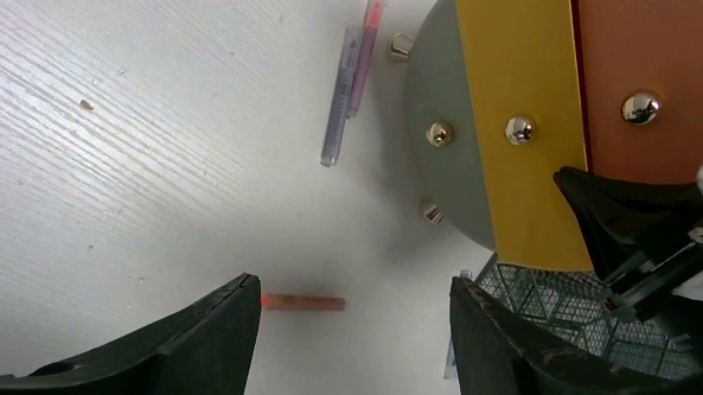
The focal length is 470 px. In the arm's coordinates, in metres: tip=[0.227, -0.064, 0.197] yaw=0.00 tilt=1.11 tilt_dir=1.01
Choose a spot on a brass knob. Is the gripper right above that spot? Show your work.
Brass knob: at (641, 107)
Spot straight below the gripper: (138, 256)
Error right in the picture ~ 0.211 m
Error up in the picture ~ 0.090 m
Picture right, in the arm's axes = (cos(yaw), sin(yaw)) = (cos(0.00), sin(0.00)) = (1.000, 0.000)
Picture up, in the arm's axes = (-sin(yaw), cos(yaw)) = (0.000, 1.000)
Move = error right * picture right + error up * picture up = 0.211 * (1.000, 0.000) + 0.090 * (0.000, 1.000) = (0.211, 0.090) m
Goal = tip + move = (0.227, -0.064) + (0.211, 0.090) = (0.438, 0.026) m
Distance to move = sqrt(0.211**2 + 0.090**2) = 0.229 m
Lined up (within 0.02 m)? 0.229 >= 0.02, so no
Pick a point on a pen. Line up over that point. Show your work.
Pen: at (349, 57)
Spot straight below the gripper: (138, 256)
Error right in the picture ~ 0.164 m
Error up in the picture ~ 0.158 m
Picture right, in the arm's axes = (cos(yaw), sin(yaw)) = (cos(0.00), sin(0.00)) = (1.000, 0.000)
Picture up, in the arm's axes = (-sin(yaw), cos(yaw)) = (0.000, 1.000)
Move = error right * picture right + error up * picture up = 0.164 * (1.000, 0.000) + 0.158 * (0.000, 1.000) = (0.164, 0.158) m
Goal = tip + move = (0.227, -0.064) + (0.164, 0.158) = (0.391, 0.094) m
Distance to move = sqrt(0.164**2 + 0.158**2) = 0.228 m
Lined up before moving (within 0.02 m)? 0.228 >= 0.02, so no
